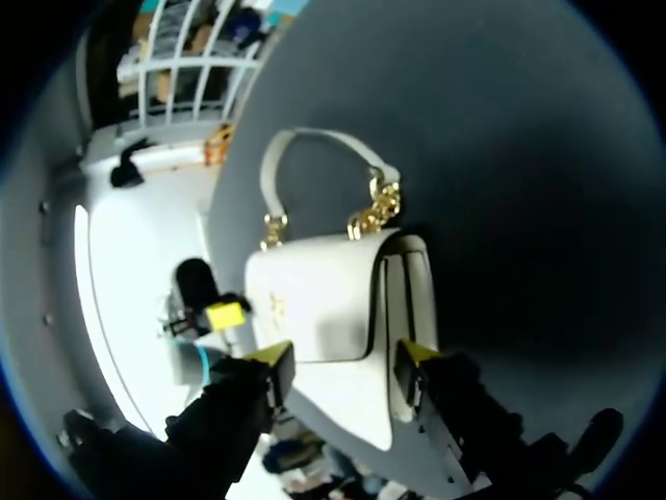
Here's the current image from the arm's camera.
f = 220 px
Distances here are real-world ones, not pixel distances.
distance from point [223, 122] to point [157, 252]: 218.2 cm.
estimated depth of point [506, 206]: 8.4 cm.
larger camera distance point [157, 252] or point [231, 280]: Point [157, 252].
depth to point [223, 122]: 259.4 cm.
